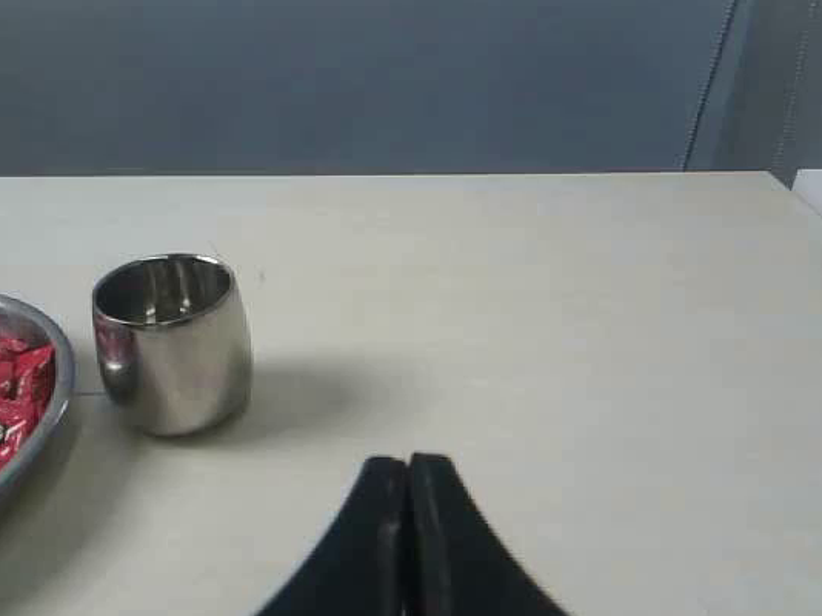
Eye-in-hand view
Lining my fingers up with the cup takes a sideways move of 10.5cm left.
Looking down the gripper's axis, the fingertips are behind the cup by 21.6cm.
